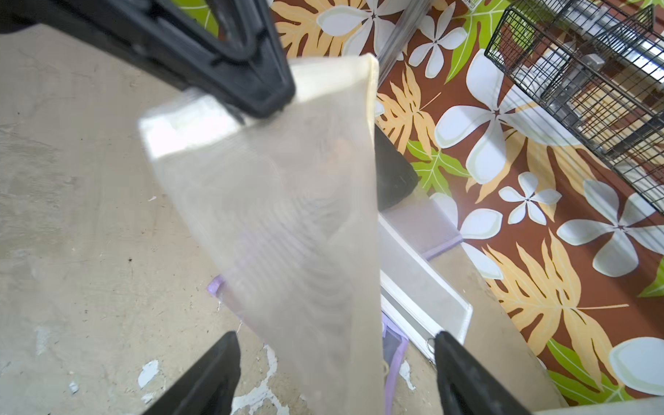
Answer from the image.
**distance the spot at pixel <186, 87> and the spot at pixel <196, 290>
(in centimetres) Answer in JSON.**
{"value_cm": 23.4}

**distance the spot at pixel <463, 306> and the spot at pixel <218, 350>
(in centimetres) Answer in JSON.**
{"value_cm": 36.5}

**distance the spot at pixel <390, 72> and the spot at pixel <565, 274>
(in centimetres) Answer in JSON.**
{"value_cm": 59.4}

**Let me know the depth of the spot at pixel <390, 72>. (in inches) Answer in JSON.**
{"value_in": 27.2}

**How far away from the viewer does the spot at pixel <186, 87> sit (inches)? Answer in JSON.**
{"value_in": 2.4}

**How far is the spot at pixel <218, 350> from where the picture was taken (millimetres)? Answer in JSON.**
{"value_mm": 82}

